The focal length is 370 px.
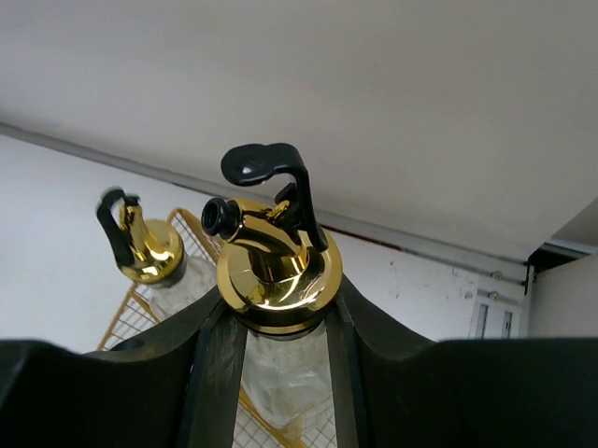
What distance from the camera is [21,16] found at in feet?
1.39

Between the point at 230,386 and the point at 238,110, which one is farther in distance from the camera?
the point at 238,110

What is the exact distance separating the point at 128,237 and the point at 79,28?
0.35 m

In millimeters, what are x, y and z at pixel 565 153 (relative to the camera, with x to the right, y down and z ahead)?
(236, -65, 325)

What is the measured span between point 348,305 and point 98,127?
0.61 meters

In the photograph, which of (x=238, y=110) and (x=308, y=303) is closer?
(x=308, y=303)

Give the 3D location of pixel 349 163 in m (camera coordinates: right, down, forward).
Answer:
(0.059, -0.075, 0.442)

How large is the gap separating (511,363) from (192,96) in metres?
0.46

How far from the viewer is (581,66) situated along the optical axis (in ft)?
0.85

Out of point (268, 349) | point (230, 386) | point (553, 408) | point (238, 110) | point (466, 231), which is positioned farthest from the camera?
point (466, 231)

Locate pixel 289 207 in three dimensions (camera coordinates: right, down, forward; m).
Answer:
(-0.003, -0.005, 0.101)

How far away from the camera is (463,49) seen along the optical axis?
27.8cm

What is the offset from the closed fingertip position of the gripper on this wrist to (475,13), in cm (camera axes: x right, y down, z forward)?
(12.7, -16.8, 10.5)

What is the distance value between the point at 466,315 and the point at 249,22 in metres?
0.41

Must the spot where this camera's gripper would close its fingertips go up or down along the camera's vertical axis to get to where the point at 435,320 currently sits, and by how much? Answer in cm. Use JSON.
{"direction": "down", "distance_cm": 9.8}

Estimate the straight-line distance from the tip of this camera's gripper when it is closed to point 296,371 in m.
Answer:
0.04

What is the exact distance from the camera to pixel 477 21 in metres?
0.26

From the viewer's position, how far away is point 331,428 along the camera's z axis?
1.343ft

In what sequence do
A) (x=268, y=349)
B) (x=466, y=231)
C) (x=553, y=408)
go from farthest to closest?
(x=466, y=231) > (x=268, y=349) > (x=553, y=408)

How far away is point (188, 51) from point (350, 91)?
17.4cm

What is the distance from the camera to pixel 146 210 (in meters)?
0.58

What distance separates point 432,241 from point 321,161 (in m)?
0.20

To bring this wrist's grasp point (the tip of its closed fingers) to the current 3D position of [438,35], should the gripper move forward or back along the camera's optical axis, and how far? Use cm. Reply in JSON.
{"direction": "forward", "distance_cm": 12.7}

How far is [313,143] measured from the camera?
43.3cm

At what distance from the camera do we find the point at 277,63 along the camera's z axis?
13.78 inches

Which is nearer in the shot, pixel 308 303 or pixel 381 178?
pixel 308 303

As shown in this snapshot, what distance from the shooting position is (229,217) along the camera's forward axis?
90 millimetres
